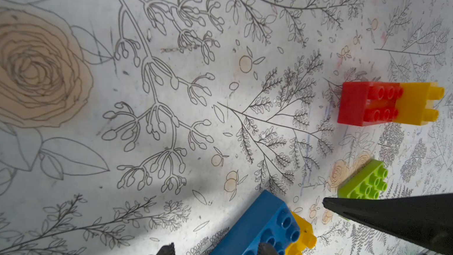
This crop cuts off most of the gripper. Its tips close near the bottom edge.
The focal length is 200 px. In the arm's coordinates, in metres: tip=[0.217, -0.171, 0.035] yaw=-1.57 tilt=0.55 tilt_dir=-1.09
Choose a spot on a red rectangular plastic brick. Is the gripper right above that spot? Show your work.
Red rectangular plastic brick: pixel (361, 103)
Going straight down, the gripper lands at: (191, 220)
Error right in the picture ≈ 0.132 m
Error up in the picture ≈ 0.063 m
Picture right, in the arm's axes = (cos(yaw), sin(yaw)) = (cos(-1.57), sin(-1.57)) = (0.001, -1.000)
Picture up, in the arm's axes = (-sin(yaw), cos(yaw)) = (1.000, 0.001)
Move = error right × picture right + error up × picture up = 0.132 × (0.001, -1.000) + 0.063 × (1.000, 0.001) = (0.063, -0.132) m
Target = tip + move = (0.217, -0.171) + (0.063, -0.132) = (0.280, -0.303) m
Distance to move = √(0.063² + (-0.132)²) = 0.146 m
Lined up (within 0.02 m)? 0.146 ≥ 0.02, so no
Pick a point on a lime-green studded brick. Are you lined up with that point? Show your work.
Lime-green studded brick: pixel (363, 183)
Going straight down, the gripper lands at: (191, 220)
Error right in the picture ≈ 0.176 m
Error up in the picture ≈ -0.011 m (measured parallel to the ground, though from here the point appears above the landing spot)
Picture right, in the arm's axes = (cos(yaw), sin(yaw)) = (cos(-1.57), sin(-1.57)) = (0.001, -1.000)
Picture up, in the arm's axes = (-sin(yaw), cos(yaw)) = (1.000, 0.001)
Move = error right × picture right + error up × picture up = 0.176 × (0.001, -1.000) + (-0.011) × (1.000, 0.001) = (-0.011, -0.176) m
Target = tip + move = (0.217, -0.171) + (-0.011, -0.176) = (0.206, -0.347) m
Distance to move = √((-0.011)² + (-0.176)²) = 0.176 m
Lined up (within 0.02 m)? 0.176 ≥ 0.02, so no
